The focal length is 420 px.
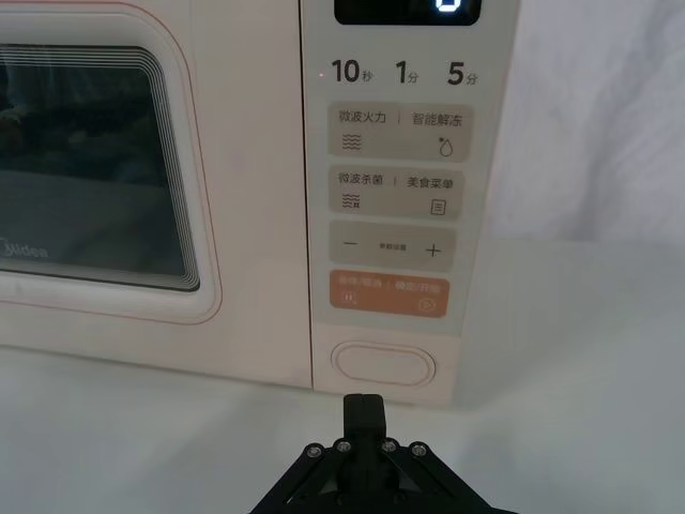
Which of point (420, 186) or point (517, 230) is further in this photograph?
point (517, 230)

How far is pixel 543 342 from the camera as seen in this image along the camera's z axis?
0.314 m

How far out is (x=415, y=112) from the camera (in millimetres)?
167

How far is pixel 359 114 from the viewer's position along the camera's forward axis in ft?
0.559

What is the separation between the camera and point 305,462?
13.4 centimetres

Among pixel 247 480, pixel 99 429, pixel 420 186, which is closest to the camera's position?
pixel 420 186

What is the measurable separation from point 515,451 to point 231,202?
201mm

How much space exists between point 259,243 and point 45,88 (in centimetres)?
12.1

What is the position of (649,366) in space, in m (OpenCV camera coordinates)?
(0.214, 0.075, 0.291)

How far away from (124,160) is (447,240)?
160 mm

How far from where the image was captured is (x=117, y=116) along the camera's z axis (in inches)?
7.64

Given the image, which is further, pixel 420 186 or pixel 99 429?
pixel 99 429

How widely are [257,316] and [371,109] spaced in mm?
125

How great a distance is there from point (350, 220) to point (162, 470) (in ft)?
0.532

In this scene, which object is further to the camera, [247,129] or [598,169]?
[598,169]

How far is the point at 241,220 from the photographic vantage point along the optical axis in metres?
0.205

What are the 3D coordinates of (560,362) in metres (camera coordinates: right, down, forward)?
(0.154, 0.072, 0.295)

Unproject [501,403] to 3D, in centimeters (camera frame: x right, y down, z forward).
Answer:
(9.9, 8.9, 26.2)

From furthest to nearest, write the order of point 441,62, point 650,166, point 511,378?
1. point 650,166
2. point 511,378
3. point 441,62

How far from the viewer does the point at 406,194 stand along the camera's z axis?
183 millimetres

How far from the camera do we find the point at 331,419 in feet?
0.811

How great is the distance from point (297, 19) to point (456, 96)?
0.220ft

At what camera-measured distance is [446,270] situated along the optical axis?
0.198 m
